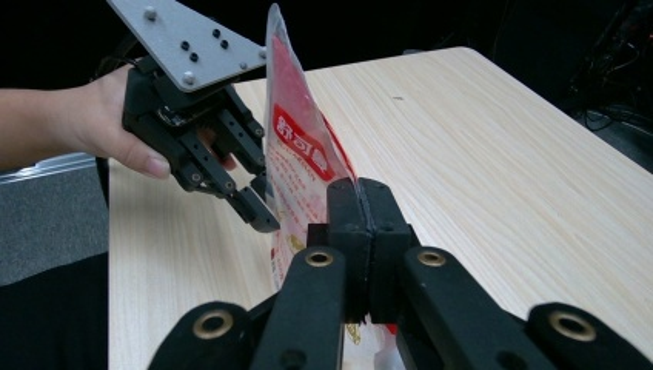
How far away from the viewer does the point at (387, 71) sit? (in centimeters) 53.5cm
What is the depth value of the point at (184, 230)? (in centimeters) 31.9cm
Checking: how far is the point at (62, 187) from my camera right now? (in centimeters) 112.0cm
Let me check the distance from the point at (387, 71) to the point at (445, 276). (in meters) 0.515m
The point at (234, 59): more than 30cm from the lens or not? no
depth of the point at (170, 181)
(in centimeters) 36.0cm
